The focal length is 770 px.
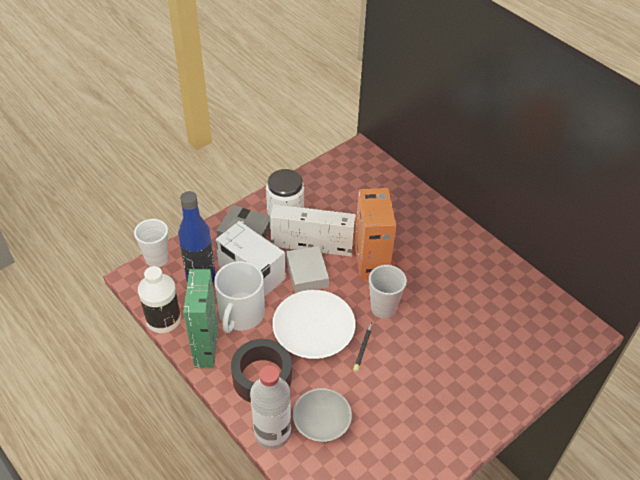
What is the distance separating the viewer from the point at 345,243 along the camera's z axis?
156.1 centimetres

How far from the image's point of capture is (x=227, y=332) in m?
1.415

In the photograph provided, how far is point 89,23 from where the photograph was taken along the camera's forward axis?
3.421m

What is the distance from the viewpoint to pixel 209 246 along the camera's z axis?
1.458 metres

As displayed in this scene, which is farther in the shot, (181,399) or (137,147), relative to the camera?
(137,147)

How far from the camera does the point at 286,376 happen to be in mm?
1344

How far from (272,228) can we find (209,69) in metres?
1.834

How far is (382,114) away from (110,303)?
1155 mm

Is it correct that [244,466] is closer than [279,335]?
No

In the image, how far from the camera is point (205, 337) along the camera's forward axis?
133.0cm

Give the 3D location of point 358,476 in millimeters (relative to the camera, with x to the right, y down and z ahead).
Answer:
(64, 394, 1276)

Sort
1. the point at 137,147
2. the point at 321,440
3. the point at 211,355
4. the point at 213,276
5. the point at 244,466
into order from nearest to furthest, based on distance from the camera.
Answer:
the point at 321,440 → the point at 211,355 → the point at 213,276 → the point at 244,466 → the point at 137,147

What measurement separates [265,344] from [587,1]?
293.3 cm

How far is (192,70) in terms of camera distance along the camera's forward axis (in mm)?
2625

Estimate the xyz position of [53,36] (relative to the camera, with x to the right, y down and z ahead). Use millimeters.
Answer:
(-1166, -891, 3351)

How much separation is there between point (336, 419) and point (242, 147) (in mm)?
1729

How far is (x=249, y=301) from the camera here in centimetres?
140.3
